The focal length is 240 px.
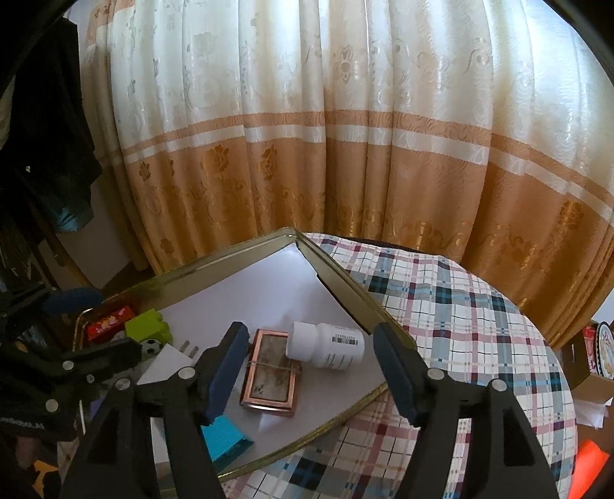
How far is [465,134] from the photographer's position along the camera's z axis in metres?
0.286

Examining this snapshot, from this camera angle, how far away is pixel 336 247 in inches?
12.62

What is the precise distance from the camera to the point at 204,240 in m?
0.782

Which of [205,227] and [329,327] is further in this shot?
[205,227]

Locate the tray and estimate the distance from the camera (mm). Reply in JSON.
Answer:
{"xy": [214, 265], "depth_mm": 245}

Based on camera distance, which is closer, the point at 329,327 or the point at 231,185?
the point at 329,327

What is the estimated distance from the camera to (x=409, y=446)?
0.433ft

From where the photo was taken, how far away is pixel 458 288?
0.812 ft

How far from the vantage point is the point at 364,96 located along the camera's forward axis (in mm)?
343

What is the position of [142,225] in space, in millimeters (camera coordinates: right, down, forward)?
(-774, -180, 879)

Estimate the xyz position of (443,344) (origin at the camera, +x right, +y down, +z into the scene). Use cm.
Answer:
(13.4, 8.0, 20.0)

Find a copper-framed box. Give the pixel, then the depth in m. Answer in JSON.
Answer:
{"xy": [270, 372], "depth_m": 0.168}

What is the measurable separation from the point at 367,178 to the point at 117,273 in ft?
4.744

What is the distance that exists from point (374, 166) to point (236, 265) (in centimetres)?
32.2

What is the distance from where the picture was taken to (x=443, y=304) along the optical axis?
9.27 inches

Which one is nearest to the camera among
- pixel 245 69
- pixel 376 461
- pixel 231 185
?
pixel 376 461

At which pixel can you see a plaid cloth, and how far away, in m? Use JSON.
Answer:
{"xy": [461, 326], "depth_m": 0.211}

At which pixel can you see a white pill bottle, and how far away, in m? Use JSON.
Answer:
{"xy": [325, 346], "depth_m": 0.162}

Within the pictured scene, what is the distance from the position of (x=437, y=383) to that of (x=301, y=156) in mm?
509

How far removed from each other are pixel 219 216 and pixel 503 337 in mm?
717

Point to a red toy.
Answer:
(107, 326)

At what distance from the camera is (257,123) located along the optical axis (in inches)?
16.83
